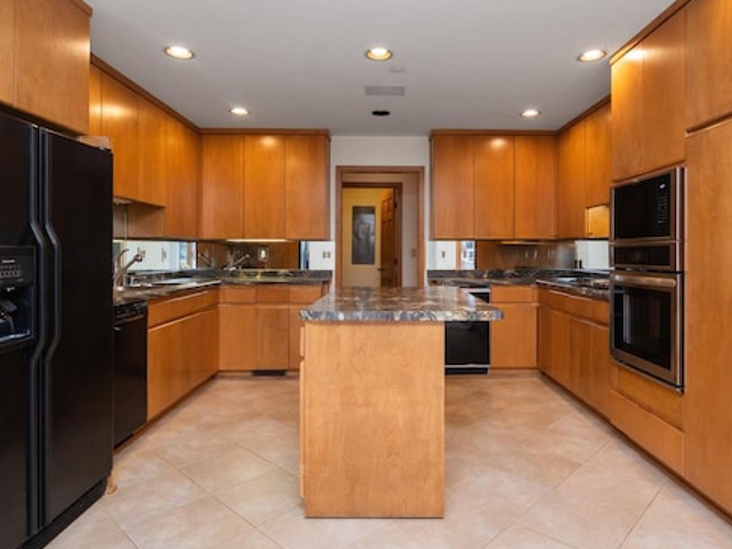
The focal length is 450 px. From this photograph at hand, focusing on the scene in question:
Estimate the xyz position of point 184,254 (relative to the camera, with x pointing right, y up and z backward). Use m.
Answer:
(-1.73, 0.20, -4.45)

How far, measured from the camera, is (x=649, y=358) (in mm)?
2325

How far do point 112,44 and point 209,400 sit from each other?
98.8 inches

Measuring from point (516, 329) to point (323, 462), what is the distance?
2.70 meters

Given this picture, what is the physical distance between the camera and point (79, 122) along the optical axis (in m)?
2.29

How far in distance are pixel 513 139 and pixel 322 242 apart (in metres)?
2.20

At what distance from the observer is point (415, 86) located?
3.27 m

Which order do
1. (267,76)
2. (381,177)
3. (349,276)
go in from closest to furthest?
(267,76) < (381,177) < (349,276)

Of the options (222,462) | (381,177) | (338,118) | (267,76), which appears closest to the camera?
(222,462)

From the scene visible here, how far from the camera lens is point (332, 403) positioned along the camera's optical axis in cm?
191

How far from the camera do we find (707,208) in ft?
6.28

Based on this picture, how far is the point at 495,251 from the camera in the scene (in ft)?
15.1

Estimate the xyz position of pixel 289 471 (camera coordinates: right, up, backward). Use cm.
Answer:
(-39, -102, -240)

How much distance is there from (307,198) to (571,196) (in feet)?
8.28

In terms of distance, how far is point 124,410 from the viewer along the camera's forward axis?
2646mm

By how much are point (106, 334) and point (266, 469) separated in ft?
3.42

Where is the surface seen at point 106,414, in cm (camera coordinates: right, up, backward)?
(-119, -64, -218)

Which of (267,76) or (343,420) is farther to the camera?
(267,76)

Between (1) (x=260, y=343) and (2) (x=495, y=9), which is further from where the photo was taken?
(1) (x=260, y=343)

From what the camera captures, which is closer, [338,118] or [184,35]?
[184,35]

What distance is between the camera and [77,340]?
198 centimetres

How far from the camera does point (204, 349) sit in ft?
12.7

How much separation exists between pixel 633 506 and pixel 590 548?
443 millimetres
